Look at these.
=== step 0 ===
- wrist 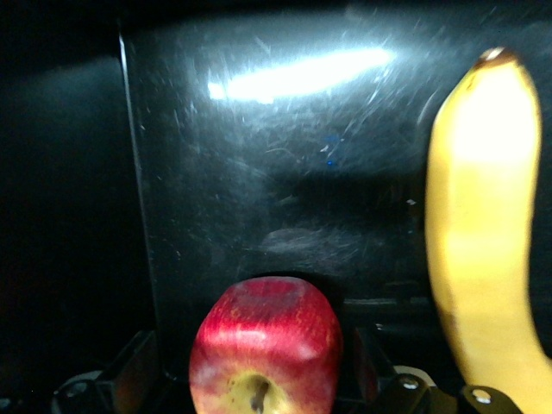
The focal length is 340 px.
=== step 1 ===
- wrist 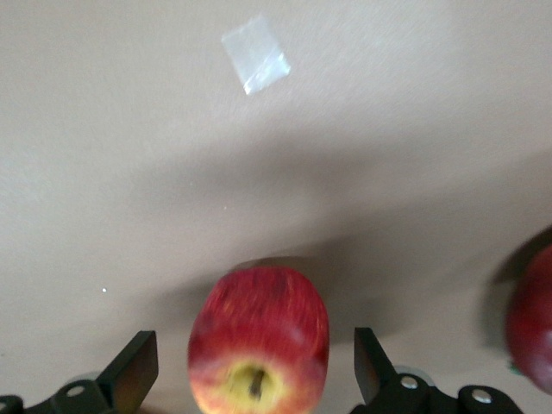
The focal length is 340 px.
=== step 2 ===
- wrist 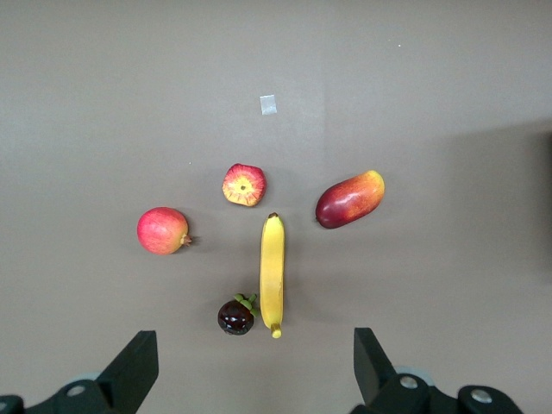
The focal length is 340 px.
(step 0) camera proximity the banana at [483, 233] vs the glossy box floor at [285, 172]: The banana
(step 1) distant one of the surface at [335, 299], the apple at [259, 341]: The surface at [335, 299]
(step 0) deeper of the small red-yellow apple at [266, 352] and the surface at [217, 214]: The surface at [217, 214]
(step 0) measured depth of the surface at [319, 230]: 17.7 cm
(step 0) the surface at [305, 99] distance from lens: 16.2 cm
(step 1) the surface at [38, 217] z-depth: 19.1 cm
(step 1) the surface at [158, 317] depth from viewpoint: 20.4 cm
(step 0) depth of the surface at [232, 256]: 19.0 cm
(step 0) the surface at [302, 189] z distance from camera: 17.3 cm
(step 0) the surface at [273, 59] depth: 16.0 cm
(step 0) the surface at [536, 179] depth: 15.3 cm
